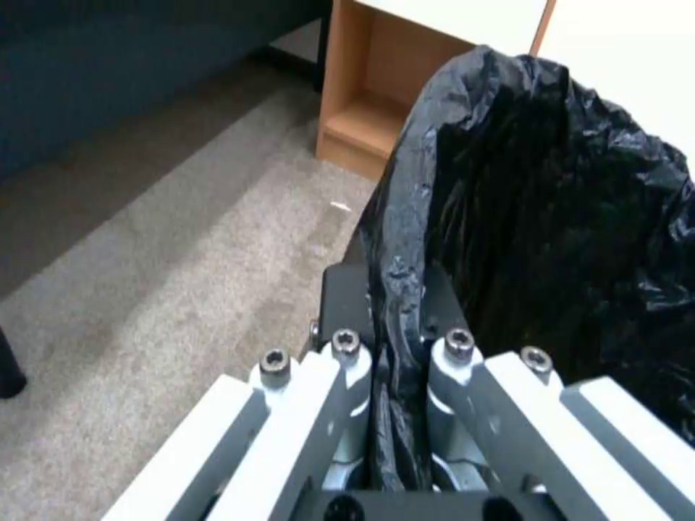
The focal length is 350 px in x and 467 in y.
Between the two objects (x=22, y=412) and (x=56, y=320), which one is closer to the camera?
(x=22, y=412)

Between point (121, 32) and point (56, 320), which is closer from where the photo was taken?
point (121, 32)

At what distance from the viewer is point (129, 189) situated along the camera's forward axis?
2.112ft

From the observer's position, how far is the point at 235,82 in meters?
1.032

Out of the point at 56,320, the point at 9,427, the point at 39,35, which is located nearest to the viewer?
the point at 39,35

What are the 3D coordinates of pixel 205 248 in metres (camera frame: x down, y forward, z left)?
(-0.014, 0.590, 0.238)

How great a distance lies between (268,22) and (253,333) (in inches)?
17.94

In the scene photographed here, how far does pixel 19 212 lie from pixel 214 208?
293mm

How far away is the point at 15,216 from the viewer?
0.550 metres

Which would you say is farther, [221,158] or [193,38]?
[221,158]

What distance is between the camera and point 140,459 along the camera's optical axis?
37.6cm

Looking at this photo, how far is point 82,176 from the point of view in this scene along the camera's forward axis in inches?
25.18

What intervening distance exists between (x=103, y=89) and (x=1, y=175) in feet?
0.383

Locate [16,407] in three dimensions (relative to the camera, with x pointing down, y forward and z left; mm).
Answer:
(121, 384, 364)

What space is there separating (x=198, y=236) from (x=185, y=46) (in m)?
0.229

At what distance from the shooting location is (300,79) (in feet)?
3.756

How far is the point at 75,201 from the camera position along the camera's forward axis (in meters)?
0.597

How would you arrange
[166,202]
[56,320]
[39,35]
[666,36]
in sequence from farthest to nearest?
[666,36] > [166,202] > [56,320] > [39,35]

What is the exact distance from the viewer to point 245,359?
1.561 ft

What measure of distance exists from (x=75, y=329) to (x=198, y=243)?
194 millimetres

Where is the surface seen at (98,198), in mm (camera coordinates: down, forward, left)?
(-80, 611, 436)

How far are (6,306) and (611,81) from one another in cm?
130.1

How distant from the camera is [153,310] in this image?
49.5 cm
